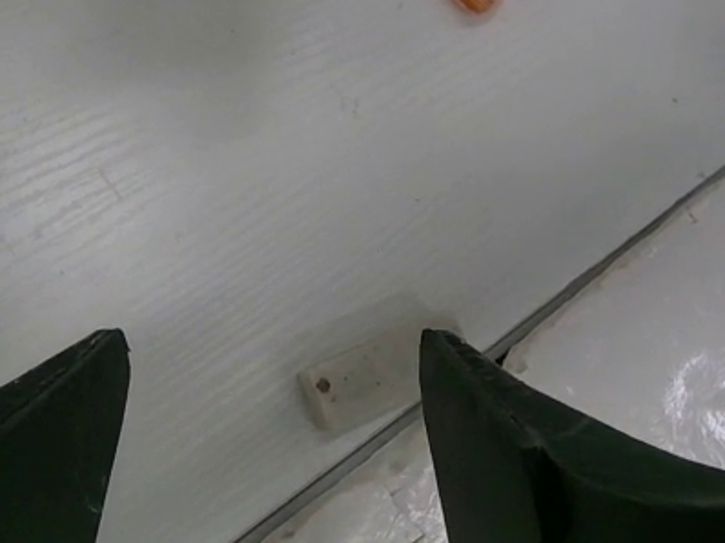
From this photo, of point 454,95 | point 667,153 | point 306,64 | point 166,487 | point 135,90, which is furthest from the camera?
point 667,153

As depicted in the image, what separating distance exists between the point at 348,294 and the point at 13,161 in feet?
0.361

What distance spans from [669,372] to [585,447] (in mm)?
210

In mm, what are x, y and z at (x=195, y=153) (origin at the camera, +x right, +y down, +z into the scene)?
(-53, -37, 222)

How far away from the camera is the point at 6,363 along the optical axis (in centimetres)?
18.7

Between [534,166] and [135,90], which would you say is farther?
[534,166]

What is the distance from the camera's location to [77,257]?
0.200 m

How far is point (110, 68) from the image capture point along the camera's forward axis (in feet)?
0.708

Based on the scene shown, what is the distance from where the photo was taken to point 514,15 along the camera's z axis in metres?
0.286

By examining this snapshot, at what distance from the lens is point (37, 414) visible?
0.314 feet

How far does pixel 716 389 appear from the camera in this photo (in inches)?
11.14

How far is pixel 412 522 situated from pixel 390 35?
16.8 cm

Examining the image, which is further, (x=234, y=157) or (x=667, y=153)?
(x=667, y=153)

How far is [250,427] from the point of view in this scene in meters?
0.211

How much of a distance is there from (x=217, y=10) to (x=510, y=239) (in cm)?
13.0

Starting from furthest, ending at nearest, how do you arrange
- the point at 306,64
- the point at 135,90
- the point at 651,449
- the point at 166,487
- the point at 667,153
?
the point at 667,153
the point at 306,64
the point at 135,90
the point at 166,487
the point at 651,449

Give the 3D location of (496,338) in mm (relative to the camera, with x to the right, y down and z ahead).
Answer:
(46, 23, 251)

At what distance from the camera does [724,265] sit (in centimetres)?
29.8

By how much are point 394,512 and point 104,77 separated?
0.162 meters

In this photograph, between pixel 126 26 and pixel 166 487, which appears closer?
pixel 166 487

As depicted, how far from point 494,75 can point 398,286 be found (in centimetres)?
9.5

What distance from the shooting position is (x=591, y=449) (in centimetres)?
8.5

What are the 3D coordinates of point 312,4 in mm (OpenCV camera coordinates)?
(-18, -94, 250)
